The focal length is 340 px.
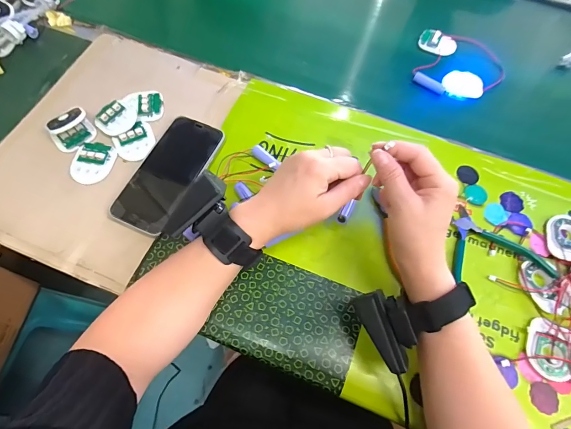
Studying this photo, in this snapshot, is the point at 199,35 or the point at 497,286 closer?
the point at 497,286

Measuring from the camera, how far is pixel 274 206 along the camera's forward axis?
0.31 m

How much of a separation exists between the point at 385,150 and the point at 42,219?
15.74 inches

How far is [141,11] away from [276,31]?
17.30 inches

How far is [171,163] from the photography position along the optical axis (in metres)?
0.42

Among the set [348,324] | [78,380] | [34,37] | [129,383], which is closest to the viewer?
[78,380]

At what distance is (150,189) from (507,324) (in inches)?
16.98

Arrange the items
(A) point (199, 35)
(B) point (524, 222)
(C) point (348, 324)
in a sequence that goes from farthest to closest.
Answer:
(A) point (199, 35) → (B) point (524, 222) → (C) point (348, 324)

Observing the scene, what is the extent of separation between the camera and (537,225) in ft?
1.34

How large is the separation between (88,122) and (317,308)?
379 millimetres

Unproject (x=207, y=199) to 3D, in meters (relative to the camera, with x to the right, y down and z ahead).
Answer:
(-0.074, -0.014, 0.318)

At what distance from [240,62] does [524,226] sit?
950mm

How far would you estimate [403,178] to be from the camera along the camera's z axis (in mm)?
296

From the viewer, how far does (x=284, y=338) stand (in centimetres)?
34.5

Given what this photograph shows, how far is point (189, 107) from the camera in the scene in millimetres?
470

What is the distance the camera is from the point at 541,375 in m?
0.33

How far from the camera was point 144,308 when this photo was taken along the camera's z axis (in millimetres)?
308

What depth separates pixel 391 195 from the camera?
29.5 cm

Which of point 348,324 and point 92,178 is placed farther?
point 92,178

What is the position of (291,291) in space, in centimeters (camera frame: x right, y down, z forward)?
(0.7, 8.5, 36.9)

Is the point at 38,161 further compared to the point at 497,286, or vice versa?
the point at 38,161

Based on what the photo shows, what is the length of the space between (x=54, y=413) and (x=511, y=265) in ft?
1.51

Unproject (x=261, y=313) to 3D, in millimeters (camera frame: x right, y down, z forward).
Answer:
(-25, 104, 356)
